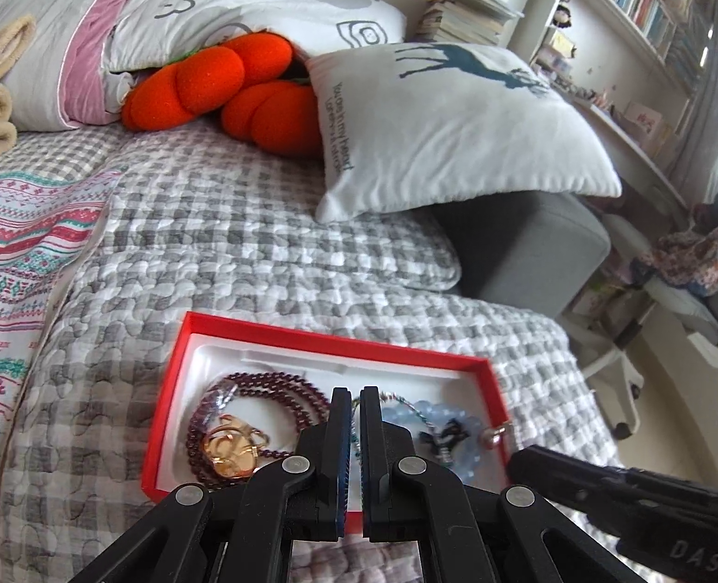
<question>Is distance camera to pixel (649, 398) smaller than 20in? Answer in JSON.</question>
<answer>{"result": false}</answer>
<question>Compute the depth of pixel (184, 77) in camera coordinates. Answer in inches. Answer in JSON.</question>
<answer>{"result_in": 17.0}</answer>
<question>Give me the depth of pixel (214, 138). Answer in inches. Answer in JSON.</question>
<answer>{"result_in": 21.2}</answer>
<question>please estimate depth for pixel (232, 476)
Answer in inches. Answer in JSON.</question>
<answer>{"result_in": 4.7}</answer>
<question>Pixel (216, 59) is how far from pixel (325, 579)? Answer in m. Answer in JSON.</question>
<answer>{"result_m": 0.659}</answer>
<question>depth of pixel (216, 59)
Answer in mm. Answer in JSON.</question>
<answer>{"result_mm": 441}</answer>
